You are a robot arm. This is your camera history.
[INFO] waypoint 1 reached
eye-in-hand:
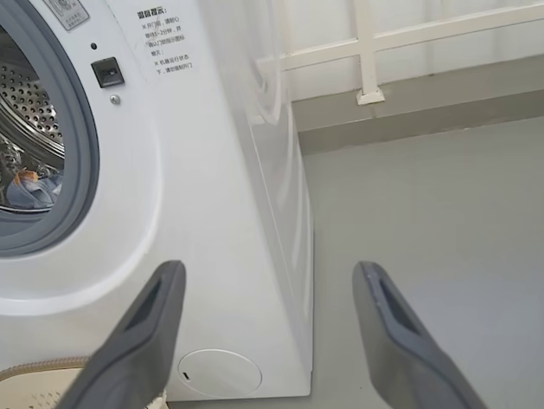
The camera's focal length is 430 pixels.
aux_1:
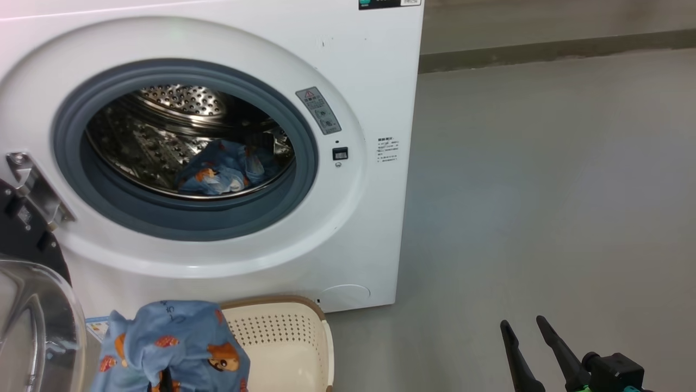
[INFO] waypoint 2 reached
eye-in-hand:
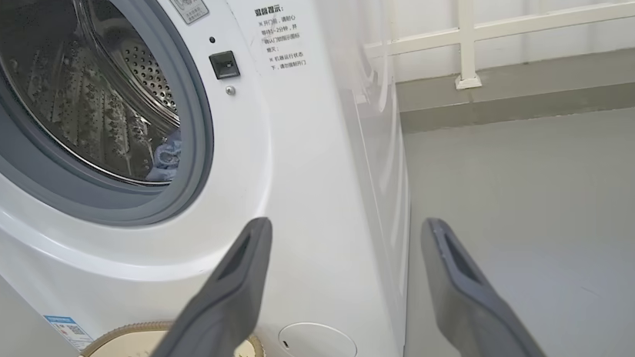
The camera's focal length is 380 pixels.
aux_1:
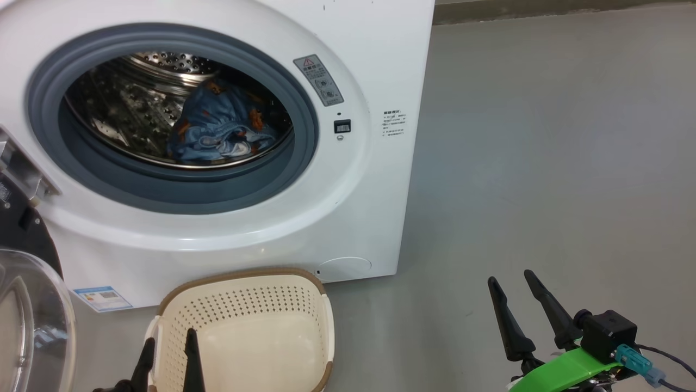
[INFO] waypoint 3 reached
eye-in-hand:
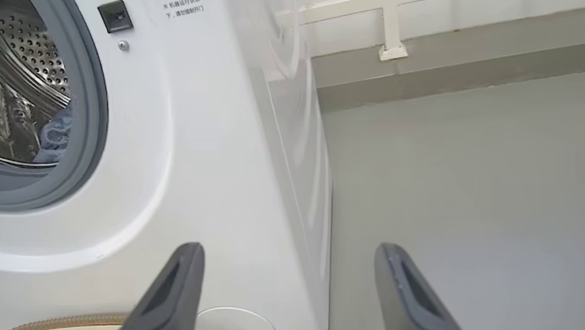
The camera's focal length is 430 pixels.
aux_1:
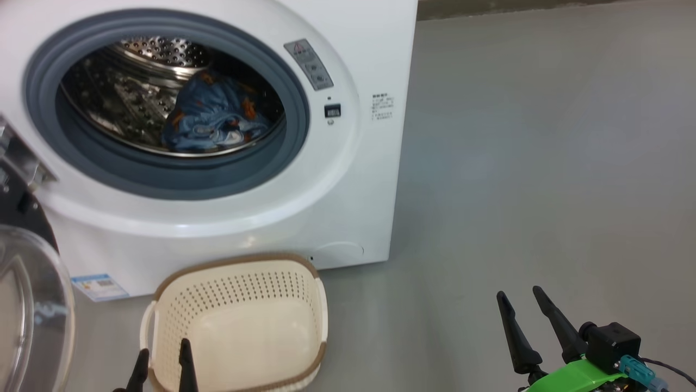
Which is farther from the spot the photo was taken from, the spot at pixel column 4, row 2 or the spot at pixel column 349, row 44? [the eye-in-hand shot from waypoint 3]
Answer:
spot at pixel column 349, row 44
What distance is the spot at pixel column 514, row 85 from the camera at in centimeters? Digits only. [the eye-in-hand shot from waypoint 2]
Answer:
104.4
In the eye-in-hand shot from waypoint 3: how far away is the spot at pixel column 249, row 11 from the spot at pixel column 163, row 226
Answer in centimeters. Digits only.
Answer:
22.0
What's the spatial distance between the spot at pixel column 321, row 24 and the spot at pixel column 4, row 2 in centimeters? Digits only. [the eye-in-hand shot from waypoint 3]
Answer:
74.2
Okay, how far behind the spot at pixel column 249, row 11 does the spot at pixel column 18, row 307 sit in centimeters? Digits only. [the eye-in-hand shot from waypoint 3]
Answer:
16.9
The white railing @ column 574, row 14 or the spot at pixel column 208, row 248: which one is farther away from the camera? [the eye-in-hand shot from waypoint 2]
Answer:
white railing @ column 574, row 14
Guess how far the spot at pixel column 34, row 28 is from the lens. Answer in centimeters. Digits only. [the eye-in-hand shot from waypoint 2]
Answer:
53.5
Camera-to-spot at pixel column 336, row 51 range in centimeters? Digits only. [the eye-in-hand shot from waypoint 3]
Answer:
120.6
